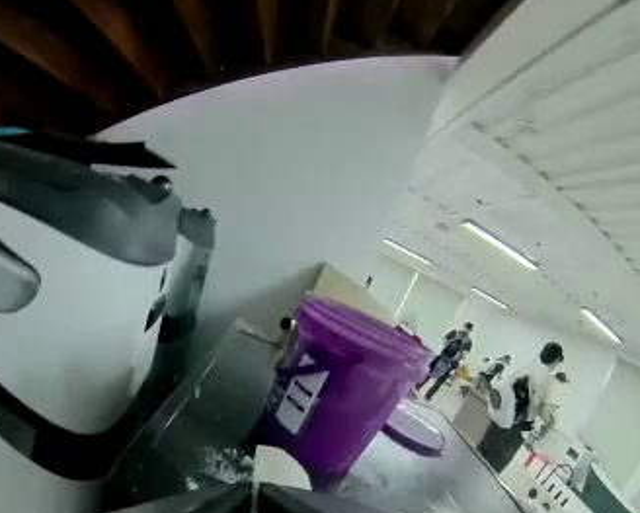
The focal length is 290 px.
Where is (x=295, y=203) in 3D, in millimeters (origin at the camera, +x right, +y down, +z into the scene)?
(-122, -275, 1576)

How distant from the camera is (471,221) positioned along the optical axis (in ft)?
11.293

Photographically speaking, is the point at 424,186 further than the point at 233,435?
Yes

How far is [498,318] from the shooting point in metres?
5.687

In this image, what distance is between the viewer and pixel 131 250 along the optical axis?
1.165ft

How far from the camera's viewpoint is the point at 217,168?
4.927ft

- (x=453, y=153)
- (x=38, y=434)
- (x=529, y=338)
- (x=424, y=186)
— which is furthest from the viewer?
(x=529, y=338)

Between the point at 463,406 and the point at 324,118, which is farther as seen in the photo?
the point at 463,406

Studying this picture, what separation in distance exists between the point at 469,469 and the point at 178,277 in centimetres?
101.7

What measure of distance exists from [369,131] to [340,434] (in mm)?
1610

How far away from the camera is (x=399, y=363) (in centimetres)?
26.3

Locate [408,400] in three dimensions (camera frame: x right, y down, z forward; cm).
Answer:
(23.0, 33.9, 66.6)

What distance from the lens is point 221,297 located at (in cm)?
153.0

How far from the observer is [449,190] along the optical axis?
11.574ft

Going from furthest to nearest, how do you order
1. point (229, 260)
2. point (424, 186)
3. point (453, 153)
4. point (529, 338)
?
point (529, 338)
point (424, 186)
point (453, 153)
point (229, 260)

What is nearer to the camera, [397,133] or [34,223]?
[34,223]

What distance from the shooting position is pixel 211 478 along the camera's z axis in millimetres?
184

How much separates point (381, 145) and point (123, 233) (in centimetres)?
152.0

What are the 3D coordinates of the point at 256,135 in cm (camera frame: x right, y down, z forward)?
(-30.4, -63.0, 151.9)

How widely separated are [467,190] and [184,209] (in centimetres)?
317.0

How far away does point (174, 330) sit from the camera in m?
0.999

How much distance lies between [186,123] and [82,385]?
4.903 feet

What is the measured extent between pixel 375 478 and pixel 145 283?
435 millimetres
